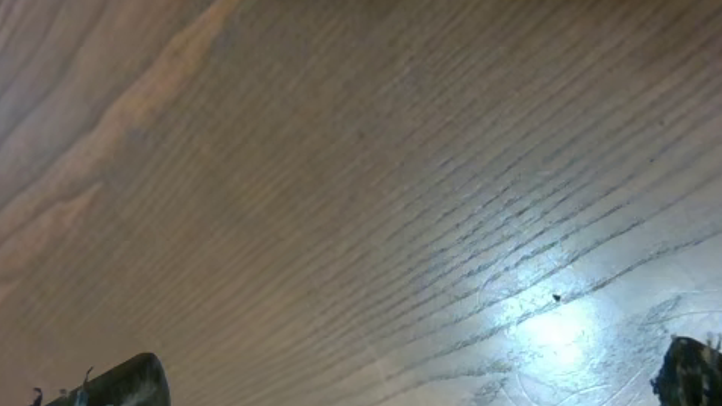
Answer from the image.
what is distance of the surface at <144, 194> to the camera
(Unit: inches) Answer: 9.8 in.
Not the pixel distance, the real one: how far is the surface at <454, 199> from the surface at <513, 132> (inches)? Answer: 1.3 in.
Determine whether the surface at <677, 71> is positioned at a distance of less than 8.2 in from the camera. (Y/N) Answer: Y.
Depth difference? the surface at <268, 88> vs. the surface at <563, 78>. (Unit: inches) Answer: 1.7 in.
